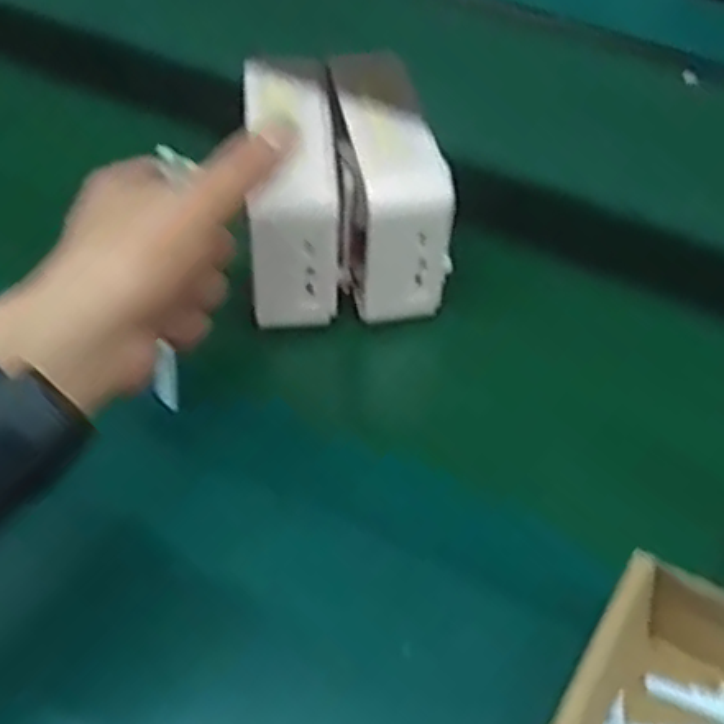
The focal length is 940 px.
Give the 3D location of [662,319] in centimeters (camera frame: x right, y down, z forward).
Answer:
(17.0, -2.4, 52.5)

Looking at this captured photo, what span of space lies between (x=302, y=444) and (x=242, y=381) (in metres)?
0.047

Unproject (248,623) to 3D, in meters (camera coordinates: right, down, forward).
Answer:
(-0.057, 0.131, 0.473)

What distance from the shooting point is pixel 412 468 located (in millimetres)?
518

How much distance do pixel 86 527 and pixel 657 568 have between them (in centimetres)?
25.7

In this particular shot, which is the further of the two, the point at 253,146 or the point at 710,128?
the point at 710,128

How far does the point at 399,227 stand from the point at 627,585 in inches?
8.06

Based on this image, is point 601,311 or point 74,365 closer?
point 74,365

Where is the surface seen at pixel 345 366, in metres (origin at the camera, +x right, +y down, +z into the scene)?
(-0.009, 0.003, 0.517)

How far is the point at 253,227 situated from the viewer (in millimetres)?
442

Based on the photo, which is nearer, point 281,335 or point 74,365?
point 74,365

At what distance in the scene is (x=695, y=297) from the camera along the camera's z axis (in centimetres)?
52.3

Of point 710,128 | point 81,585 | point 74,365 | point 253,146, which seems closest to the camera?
point 74,365

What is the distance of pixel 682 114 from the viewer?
2.170ft

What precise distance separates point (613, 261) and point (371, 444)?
0.173 meters

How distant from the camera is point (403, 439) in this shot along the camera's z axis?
1.708ft

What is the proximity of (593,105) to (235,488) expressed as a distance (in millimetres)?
407

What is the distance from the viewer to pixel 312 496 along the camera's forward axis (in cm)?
49.6

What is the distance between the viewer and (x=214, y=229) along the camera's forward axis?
0.382 metres

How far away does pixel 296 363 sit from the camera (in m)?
0.507

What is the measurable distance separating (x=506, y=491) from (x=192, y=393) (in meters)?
0.180

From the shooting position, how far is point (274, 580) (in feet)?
1.583

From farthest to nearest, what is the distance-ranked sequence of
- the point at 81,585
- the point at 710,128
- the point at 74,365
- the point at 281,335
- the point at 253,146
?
the point at 710,128
the point at 281,335
the point at 81,585
the point at 253,146
the point at 74,365
